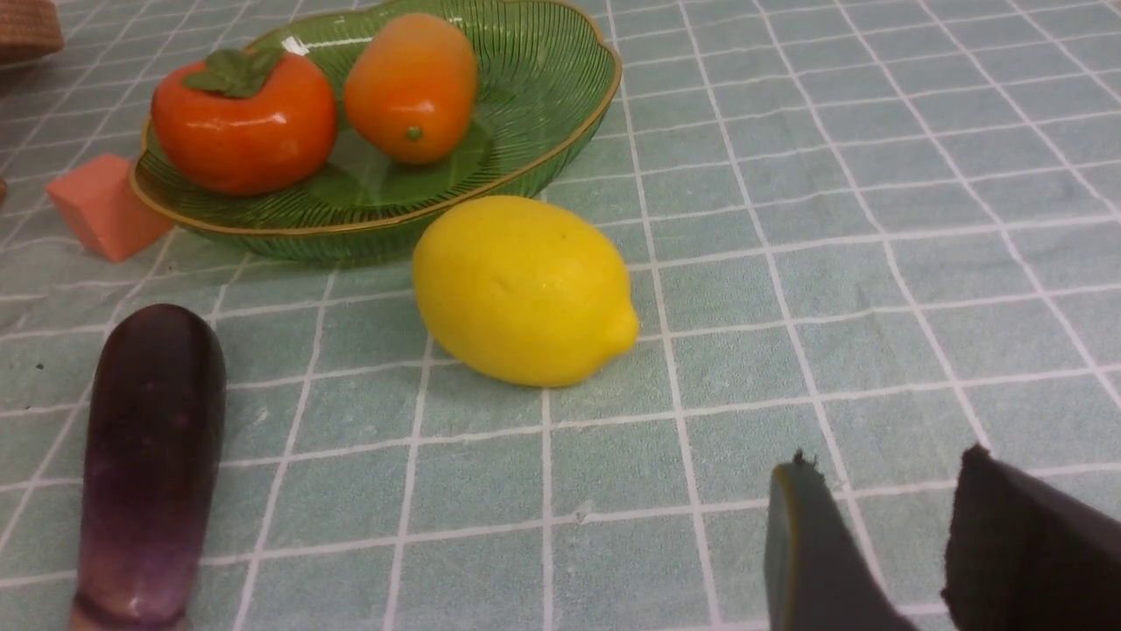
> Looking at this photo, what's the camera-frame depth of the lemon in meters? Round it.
0.26
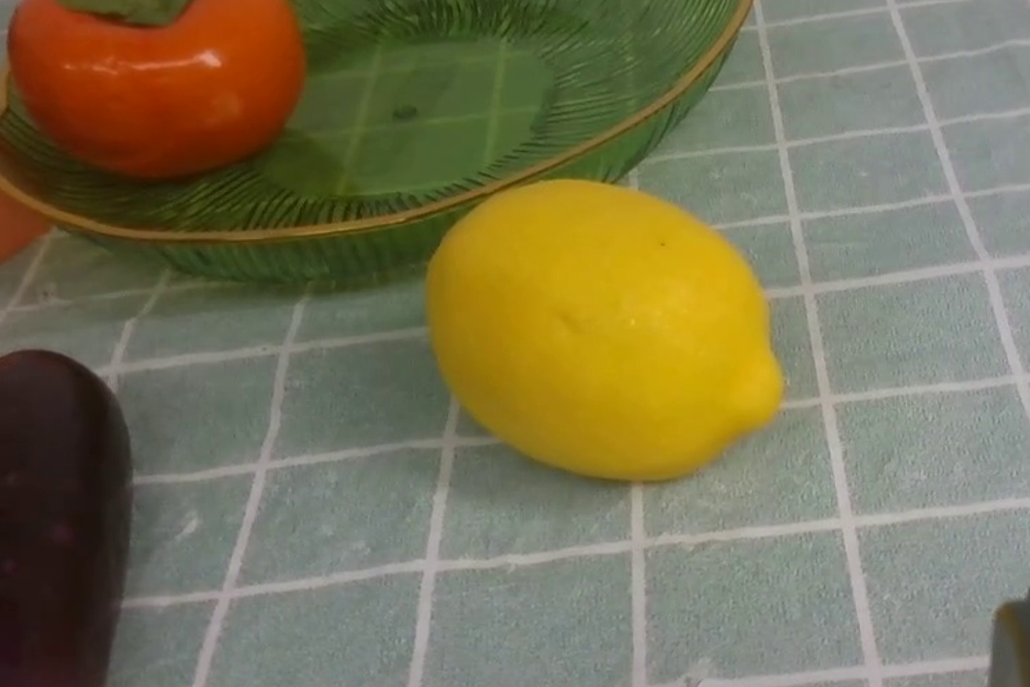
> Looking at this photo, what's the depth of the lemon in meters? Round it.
0.26
